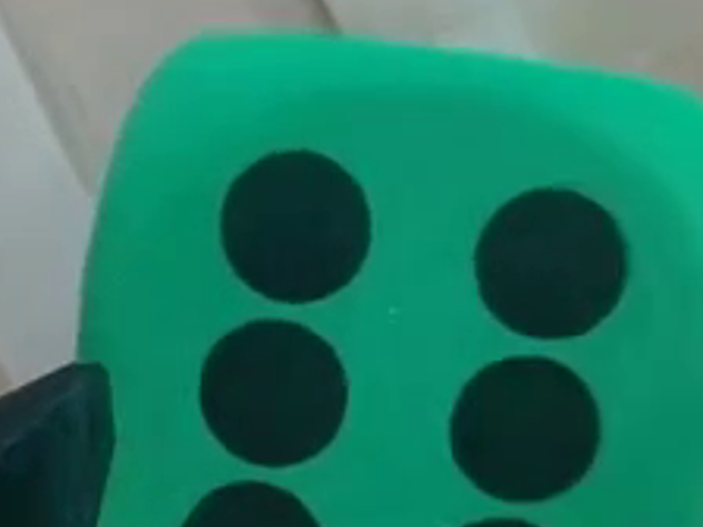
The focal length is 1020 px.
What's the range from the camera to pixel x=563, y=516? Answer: approximately 11.4 cm
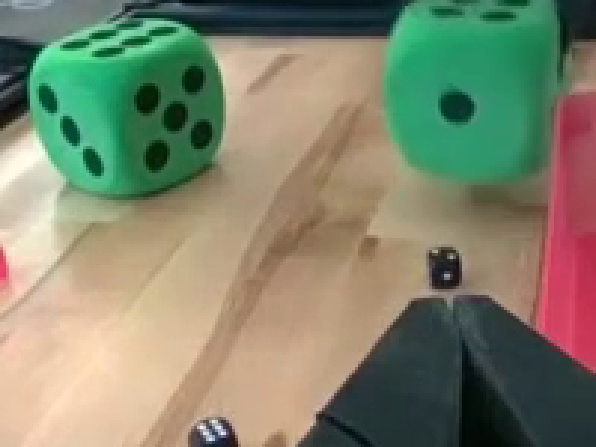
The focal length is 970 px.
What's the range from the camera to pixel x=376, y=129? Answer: approximately 59.2 cm
